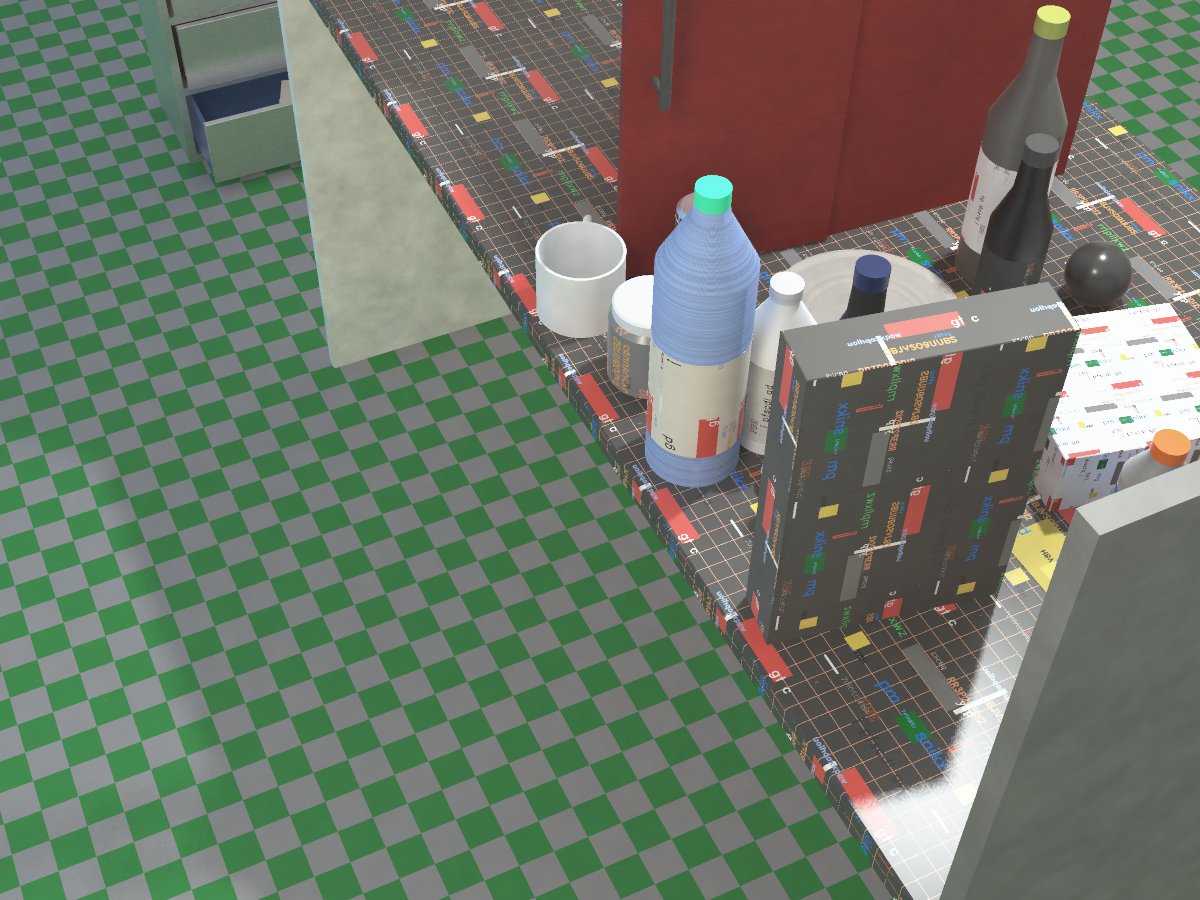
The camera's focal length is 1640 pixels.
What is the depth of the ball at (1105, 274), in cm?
156.7
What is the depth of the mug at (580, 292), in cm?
166.8
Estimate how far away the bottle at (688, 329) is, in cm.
138.3
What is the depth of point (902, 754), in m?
1.31
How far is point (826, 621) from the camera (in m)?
1.38
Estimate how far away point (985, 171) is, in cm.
160.8
